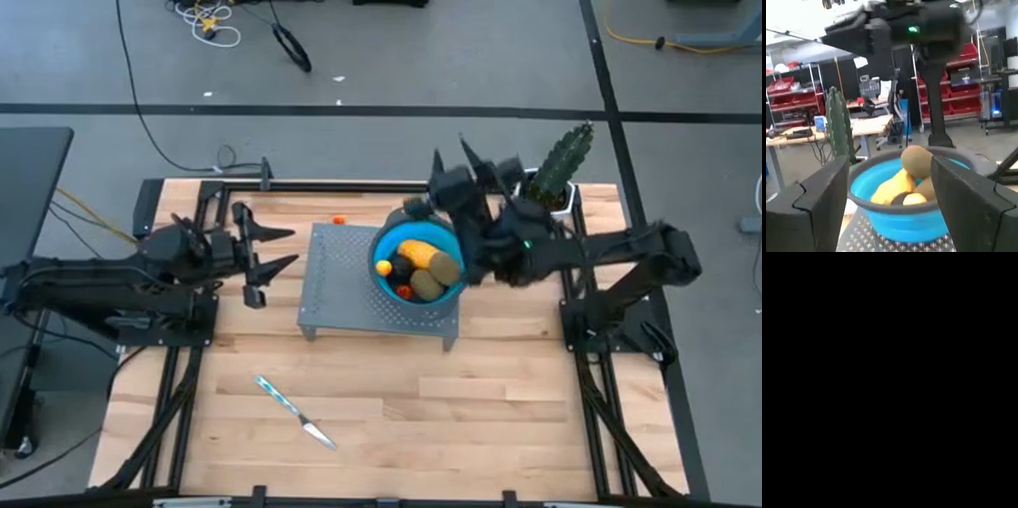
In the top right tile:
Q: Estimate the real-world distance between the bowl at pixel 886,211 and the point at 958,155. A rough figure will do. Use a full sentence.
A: The estimated distance from the point at 958,155 to the bowl at pixel 886,211 is 0.17m.
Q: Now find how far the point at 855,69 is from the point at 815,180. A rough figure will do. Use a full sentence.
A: A straight line from the point at 815,180 to the point at 855,69 would be 5.35m long.
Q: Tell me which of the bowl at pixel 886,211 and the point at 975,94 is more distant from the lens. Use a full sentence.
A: Seen from the camera, of the bowl at pixel 886,211 and the point at 975,94 the further one is the point at 975,94.
